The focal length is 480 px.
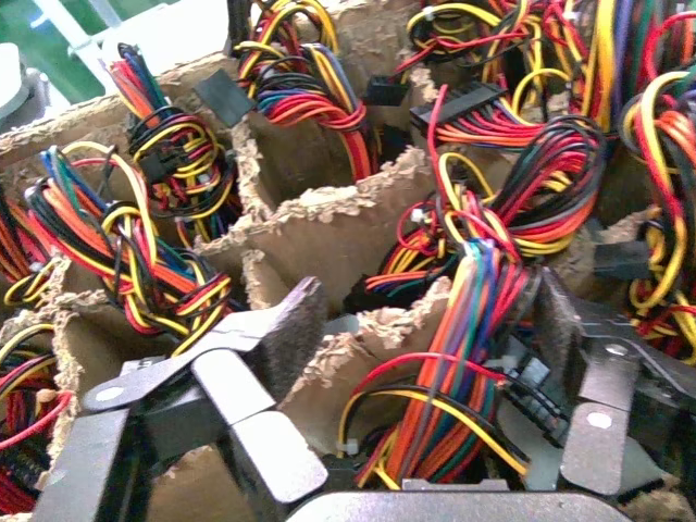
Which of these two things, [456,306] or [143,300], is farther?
[143,300]

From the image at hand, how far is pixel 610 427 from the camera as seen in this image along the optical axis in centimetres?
8.0

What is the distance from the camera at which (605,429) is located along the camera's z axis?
3.14 inches

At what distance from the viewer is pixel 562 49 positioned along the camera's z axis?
0.644 ft

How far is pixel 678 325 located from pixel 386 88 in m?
0.174

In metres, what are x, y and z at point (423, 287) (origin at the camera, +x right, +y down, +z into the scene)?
(0.035, 0.012, 0.216)

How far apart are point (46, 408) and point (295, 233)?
0.121 m

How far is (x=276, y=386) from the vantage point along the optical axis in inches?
4.76

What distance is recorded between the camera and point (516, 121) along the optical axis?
201 millimetres

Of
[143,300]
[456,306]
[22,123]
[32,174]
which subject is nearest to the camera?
[456,306]

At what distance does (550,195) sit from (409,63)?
0.349 ft

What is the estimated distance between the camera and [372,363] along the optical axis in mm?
172

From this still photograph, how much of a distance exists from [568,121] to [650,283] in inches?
2.43

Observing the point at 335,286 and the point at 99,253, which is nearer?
the point at 99,253

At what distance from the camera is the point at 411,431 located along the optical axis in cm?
15.2

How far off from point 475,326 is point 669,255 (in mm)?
63

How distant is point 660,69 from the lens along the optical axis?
15.1 centimetres

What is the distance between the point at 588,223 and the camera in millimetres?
172

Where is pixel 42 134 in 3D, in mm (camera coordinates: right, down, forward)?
(-153, -64, 255)

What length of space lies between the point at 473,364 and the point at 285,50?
17.9cm

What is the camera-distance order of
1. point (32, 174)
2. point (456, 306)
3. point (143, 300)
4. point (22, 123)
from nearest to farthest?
point (456, 306)
point (143, 300)
point (32, 174)
point (22, 123)

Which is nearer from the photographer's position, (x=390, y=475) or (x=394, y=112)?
(x=390, y=475)

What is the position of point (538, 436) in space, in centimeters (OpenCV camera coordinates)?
(7.3, 6.7, 17.3)
